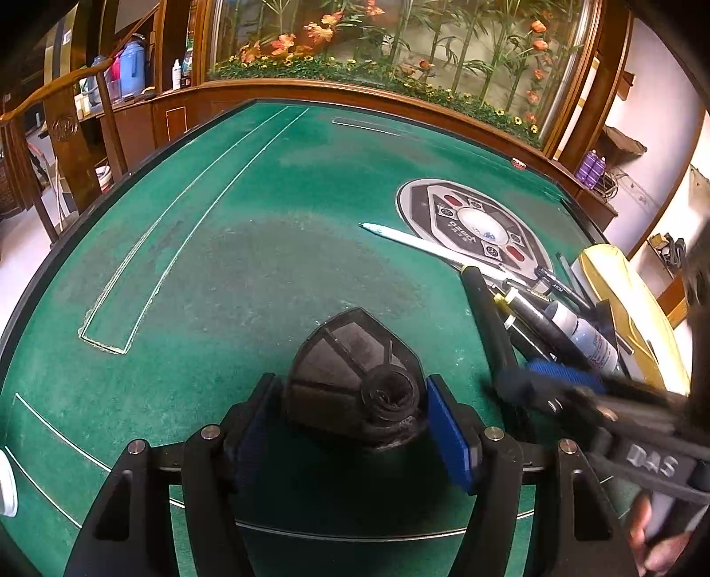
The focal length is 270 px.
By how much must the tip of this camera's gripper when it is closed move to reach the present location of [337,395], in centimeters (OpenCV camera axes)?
(-0.5, 0.1, -2.5)

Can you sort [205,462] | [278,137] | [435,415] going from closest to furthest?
[205,462] → [435,415] → [278,137]

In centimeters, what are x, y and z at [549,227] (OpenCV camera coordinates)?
(30.3, -12.1, 32.2)

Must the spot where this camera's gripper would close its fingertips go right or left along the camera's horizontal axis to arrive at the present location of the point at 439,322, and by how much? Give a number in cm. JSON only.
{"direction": "right", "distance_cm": 5.7}

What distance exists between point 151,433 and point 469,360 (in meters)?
0.181

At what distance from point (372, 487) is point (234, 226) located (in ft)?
0.636

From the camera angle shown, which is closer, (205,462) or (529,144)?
(205,462)

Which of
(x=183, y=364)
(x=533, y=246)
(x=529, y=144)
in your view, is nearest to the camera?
(x=183, y=364)

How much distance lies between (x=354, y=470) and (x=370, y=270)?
0.412ft

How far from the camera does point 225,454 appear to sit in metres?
0.066

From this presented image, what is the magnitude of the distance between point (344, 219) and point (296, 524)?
21.0 cm

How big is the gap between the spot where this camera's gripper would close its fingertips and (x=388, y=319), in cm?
4.7

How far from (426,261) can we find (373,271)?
0.154ft

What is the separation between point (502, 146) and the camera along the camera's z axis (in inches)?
39.92

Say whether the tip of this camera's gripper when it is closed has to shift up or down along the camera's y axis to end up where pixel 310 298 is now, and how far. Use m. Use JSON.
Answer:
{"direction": "up", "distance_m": 0.040}

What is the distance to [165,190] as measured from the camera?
21.0 centimetres

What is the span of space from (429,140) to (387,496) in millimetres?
540

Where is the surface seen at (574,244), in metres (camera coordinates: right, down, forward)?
(0.356, -0.098, 0.316)

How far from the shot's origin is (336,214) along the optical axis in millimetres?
219

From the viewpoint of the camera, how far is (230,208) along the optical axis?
203 millimetres

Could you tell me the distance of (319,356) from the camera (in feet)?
0.372

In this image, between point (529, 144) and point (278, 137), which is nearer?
point (278, 137)

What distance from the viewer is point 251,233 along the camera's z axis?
18.8 cm

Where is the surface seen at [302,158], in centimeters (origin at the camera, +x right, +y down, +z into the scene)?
(-5.6, -17.3, 28.2)

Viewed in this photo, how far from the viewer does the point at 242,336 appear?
13.8cm

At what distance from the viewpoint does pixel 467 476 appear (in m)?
0.062

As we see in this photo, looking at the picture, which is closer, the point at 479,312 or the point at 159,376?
the point at 159,376
